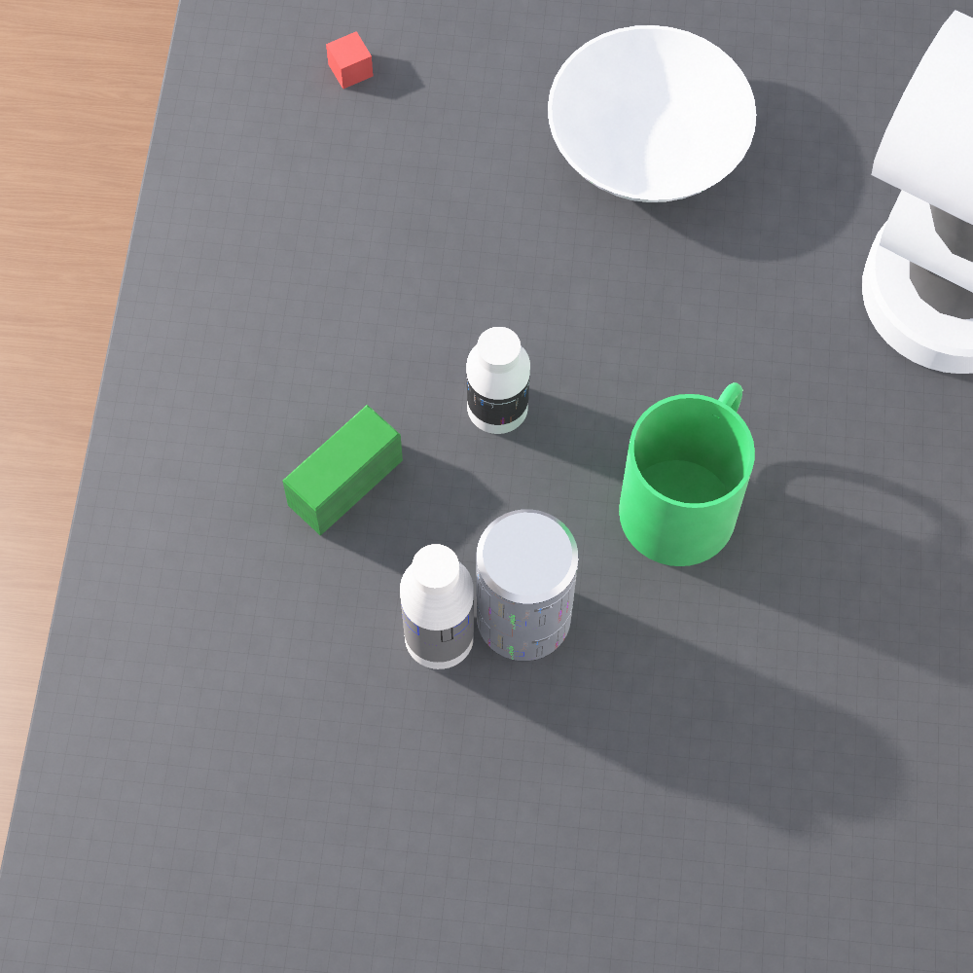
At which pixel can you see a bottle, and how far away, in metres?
[437,608], 1.280 metres

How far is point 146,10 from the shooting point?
2603mm

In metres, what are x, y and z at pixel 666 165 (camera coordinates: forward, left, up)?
(1.537, -0.140, 0.249)

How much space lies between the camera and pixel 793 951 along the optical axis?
129.7 cm

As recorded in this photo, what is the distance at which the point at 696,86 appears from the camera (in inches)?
61.04

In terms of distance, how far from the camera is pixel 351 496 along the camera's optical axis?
1.407 meters

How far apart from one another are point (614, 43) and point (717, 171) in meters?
0.134

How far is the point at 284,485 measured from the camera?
54.58 inches

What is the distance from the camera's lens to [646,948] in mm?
1297

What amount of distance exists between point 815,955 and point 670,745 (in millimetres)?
168

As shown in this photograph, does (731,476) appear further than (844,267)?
No

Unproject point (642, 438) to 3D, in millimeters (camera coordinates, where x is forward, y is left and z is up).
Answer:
(1369, -108, 33)

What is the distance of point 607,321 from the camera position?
1486 mm

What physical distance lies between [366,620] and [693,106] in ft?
1.612

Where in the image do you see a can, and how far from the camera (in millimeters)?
(525, 584), 1270 millimeters

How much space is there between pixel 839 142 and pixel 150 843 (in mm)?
749

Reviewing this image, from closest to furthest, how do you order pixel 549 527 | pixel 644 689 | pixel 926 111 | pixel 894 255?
1. pixel 926 111
2. pixel 549 527
3. pixel 644 689
4. pixel 894 255

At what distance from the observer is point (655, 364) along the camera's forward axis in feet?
4.827

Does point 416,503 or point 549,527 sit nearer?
point 549,527
